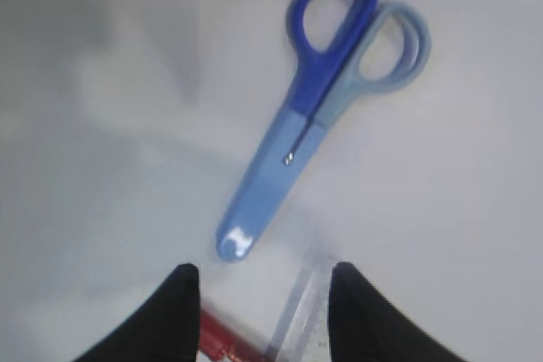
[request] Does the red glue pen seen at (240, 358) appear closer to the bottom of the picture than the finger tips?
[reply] Yes.
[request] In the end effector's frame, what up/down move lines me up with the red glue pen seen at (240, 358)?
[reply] You'd move 6.6 centimeters down.
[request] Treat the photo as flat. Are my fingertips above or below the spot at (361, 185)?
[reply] The fingertips appear below the spot at (361, 185) in the photo.
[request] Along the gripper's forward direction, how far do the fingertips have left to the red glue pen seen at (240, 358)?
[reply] About 4.7 centimeters, forward only.
